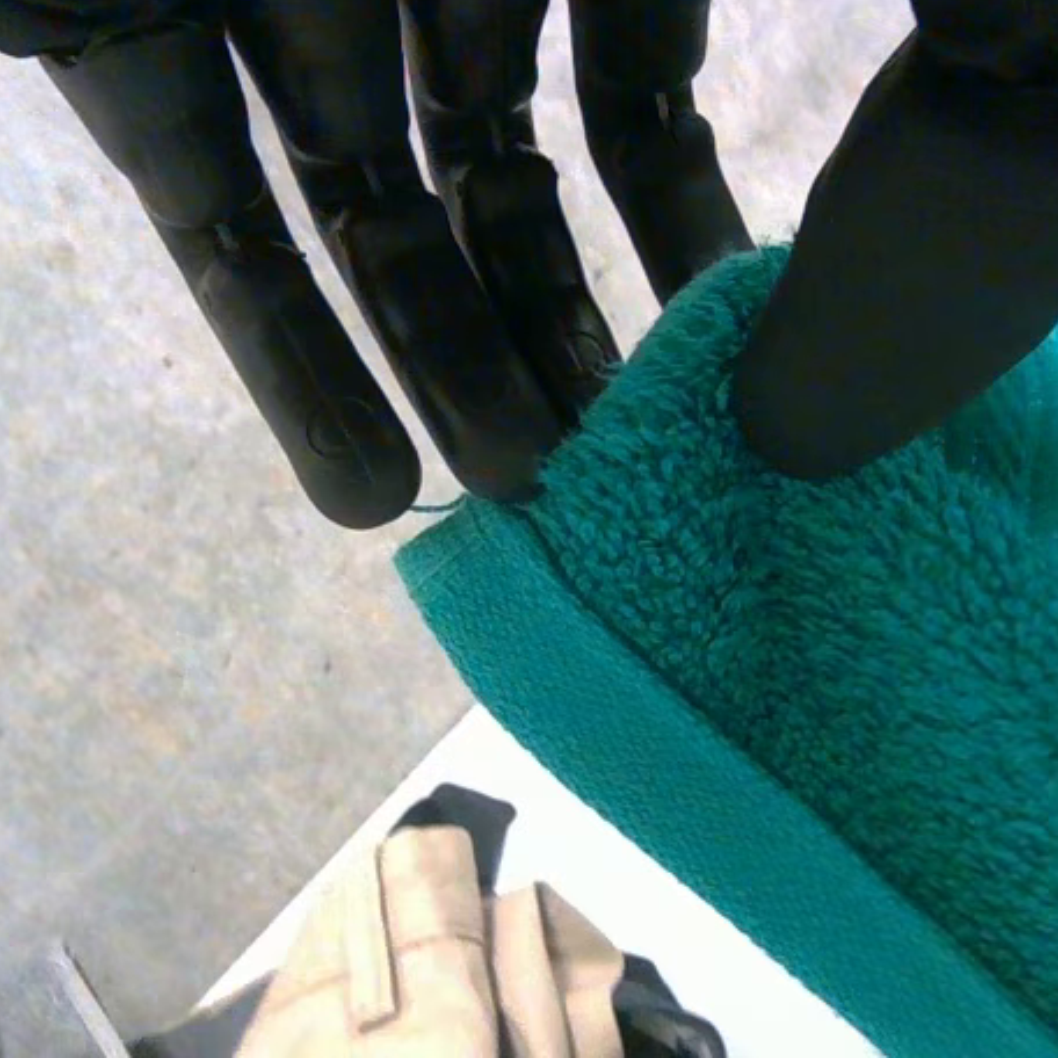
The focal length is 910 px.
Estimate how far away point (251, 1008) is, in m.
0.399
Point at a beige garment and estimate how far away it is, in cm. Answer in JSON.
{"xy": [444, 966], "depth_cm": 26.6}
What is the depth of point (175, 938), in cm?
61.0
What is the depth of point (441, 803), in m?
0.483
